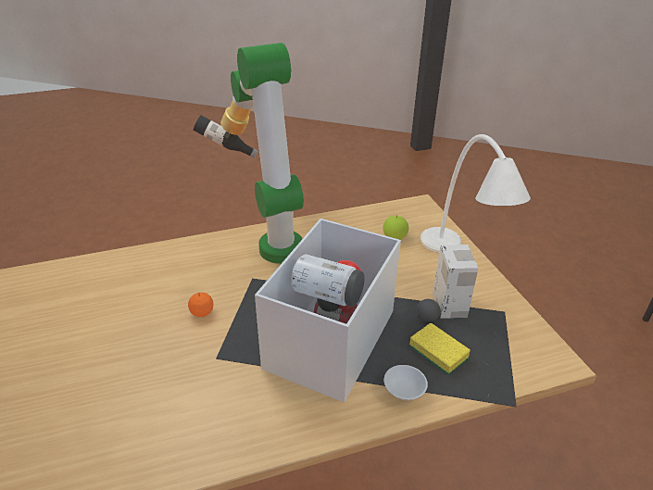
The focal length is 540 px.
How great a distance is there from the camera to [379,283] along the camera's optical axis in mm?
1136

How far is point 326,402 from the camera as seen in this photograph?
1.132m

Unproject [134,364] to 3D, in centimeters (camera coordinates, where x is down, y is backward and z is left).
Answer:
(26.7, -120.4, 42.9)

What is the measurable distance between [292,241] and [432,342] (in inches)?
19.27

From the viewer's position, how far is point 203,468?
1.009 metres

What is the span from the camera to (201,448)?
1.041 m

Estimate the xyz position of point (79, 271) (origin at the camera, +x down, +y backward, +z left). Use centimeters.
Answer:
(7.3, -145.8, 67.4)

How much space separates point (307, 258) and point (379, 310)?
0.673ft

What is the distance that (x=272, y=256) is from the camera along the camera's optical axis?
58.25 inches

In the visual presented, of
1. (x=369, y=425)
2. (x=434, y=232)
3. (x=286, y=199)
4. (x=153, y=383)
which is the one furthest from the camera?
(x=434, y=232)

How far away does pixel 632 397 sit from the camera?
7.357 feet

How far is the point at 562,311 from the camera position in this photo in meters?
2.640

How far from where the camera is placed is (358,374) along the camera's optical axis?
3.888ft

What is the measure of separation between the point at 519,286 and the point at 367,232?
1.795 m

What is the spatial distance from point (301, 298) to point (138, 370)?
1.310 ft

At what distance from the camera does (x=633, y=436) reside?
2.098 metres

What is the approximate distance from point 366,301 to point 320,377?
0.190m

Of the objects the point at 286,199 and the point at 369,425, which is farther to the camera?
the point at 286,199

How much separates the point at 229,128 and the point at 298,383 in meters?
0.966

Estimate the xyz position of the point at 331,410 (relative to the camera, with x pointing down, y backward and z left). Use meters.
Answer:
(0.339, -1.115, -0.009)

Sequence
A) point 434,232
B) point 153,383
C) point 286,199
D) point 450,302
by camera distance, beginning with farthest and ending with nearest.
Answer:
point 434,232 > point 286,199 > point 450,302 > point 153,383

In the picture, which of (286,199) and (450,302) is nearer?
(450,302)

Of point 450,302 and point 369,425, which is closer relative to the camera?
point 369,425
